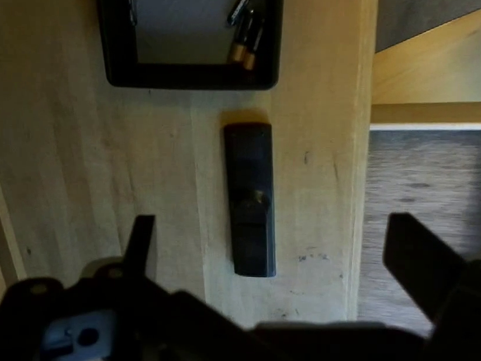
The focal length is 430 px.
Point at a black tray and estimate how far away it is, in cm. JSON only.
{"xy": [190, 77], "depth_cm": 43.1}
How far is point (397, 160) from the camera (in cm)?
55.0
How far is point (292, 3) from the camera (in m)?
0.407
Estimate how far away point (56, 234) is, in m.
0.610
